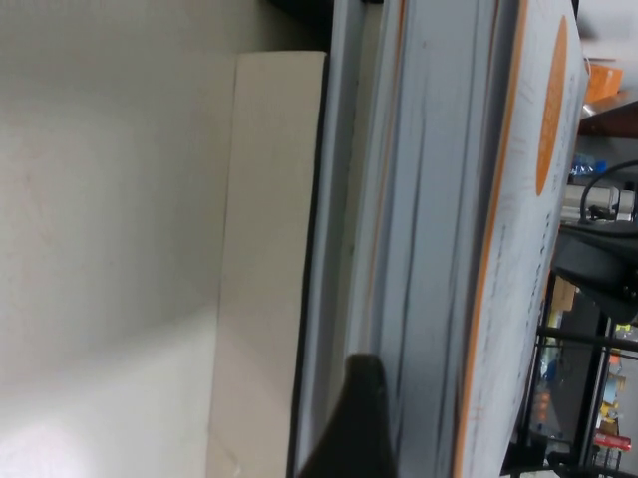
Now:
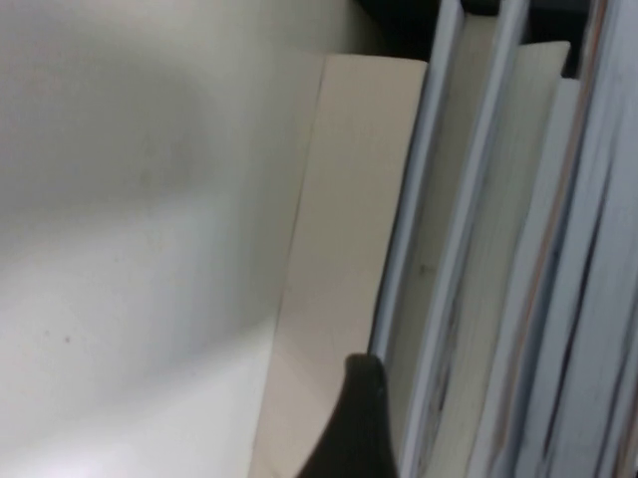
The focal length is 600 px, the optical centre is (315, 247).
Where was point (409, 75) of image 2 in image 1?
[310, 64]
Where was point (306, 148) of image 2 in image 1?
[230, 143]
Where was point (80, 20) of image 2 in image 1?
out of view
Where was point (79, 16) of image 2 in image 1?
out of view
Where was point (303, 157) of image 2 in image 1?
[227, 152]
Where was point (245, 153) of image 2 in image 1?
[157, 151]
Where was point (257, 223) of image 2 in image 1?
[181, 217]
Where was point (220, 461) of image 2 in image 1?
[170, 445]
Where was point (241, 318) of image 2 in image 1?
[175, 307]
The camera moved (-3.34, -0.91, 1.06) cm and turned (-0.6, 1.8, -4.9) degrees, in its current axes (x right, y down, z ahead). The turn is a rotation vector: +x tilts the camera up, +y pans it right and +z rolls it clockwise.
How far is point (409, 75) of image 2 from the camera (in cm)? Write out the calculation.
In image 1: (310, 64)
Lens distortion: small
With the camera's turn undone = (310, 64) rotated by (0.6, -1.8, 4.9) degrees = (307, 56)
Shift in x = 307 - 409 = -102 px
Pixels from centre = 307 - 315 = -8 px
Depth = (focal length * move right - pixels from centre * move ahead) / shift = (600 * (-3.34) - (-8) * 1.06) / (-102) = (-2004 - (-8.48)) / (-102) = -1995.52 / (-102) = 19.6 cm
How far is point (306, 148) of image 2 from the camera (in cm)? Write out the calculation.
In image 1: (230, 143)
Lens distortion: small
With the camera's turn undone = (230, 143) rotated by (0.6, -1.8, 4.9) degrees = (220, 128)
Shift in x = 220 - 306 = -86 px
Pixels from centre = 220 - 315 = -95 px
Depth = (focal length * move right - pixels from centre * move ahead) / shift = (600 * (-3.34) - (-95) * 1.06) / (-86) = (-2004 - (-100.7)) / (-86) = -1903.3 / (-86) = 22.1 cm
